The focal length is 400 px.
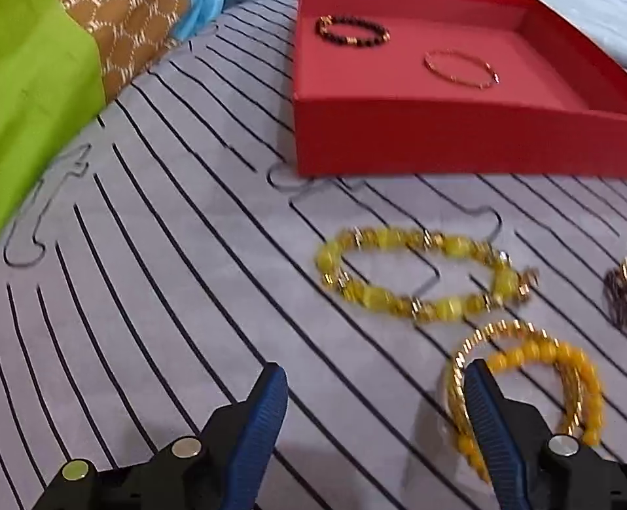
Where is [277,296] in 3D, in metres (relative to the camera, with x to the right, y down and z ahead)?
(-0.015, 0.017, 0.167)

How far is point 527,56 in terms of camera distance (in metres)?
0.31

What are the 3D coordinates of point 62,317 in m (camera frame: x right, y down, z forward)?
(-0.120, 0.028, 0.162)

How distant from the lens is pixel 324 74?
27.1 cm

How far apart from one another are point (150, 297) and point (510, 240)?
17.0 centimetres

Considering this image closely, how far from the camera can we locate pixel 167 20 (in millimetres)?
312

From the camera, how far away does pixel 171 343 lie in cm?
15.5

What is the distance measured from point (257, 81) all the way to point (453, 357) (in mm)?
226

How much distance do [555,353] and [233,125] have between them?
0.21 metres

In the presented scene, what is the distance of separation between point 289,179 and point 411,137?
0.214 feet

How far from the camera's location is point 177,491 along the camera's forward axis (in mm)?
64

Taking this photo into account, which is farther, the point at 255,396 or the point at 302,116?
the point at 302,116

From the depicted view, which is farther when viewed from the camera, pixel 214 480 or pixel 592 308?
pixel 592 308

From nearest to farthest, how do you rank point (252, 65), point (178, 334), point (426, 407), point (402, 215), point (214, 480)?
point (214, 480)
point (426, 407)
point (178, 334)
point (402, 215)
point (252, 65)

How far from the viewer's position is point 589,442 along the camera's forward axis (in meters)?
0.12

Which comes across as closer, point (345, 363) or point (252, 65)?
point (345, 363)

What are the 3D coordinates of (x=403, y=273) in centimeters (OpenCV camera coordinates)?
(3.9, 0.8, 17.2)

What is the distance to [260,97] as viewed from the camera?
25.5 cm

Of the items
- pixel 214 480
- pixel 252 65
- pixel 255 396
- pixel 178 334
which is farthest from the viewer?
pixel 252 65

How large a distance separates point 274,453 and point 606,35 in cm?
51.0

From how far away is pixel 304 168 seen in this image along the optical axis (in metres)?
0.20

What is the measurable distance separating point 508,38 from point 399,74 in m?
0.17

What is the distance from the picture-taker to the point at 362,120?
0.575 ft
